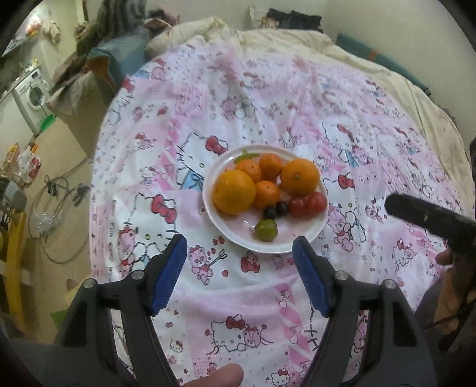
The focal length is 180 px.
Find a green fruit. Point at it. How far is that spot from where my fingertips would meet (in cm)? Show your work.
Where the fingertips would meet: at (238, 239), depth ~ 13.1 cm
Green fruit: at (267, 229), depth ~ 24.1 cm
Forward = object depth - fingertip depth = 24.1 - 13.1 = 11.0 cm
Right of the fingertips ~ 3.8 cm
Down from the fingertips ~ 1.6 cm
Total distance = sqrt(forward**2 + right**2 + down**2) = sqrt(11.0**2 + 3.8**2 + 1.6**2) = 11.7 cm
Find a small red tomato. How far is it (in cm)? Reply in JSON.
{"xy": [316, 203], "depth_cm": 25.6}
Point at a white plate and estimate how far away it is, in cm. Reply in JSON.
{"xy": [238, 227], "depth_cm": 25.6}
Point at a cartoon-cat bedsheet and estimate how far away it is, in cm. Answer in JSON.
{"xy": [238, 305], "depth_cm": 19.8}
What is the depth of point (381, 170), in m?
0.33
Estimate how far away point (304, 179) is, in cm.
26.2
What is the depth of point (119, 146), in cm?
32.2
